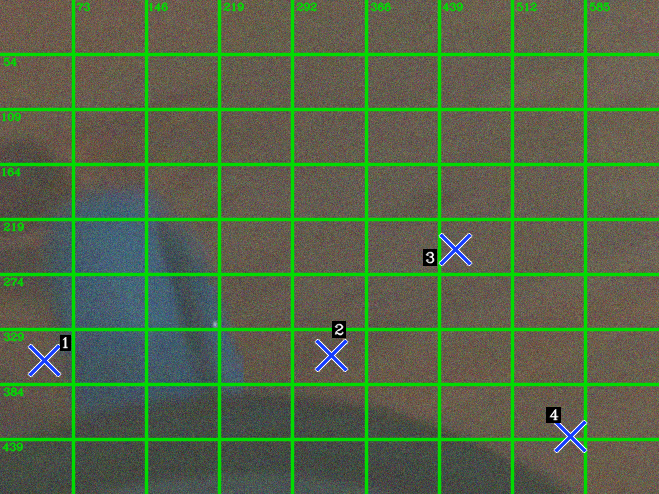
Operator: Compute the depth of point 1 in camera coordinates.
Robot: 203 mm
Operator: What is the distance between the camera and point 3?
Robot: 198 mm
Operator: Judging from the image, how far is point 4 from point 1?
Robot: 79 mm
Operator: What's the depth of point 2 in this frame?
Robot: 198 mm
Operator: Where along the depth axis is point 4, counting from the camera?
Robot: 194 mm
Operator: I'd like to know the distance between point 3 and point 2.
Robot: 24 mm
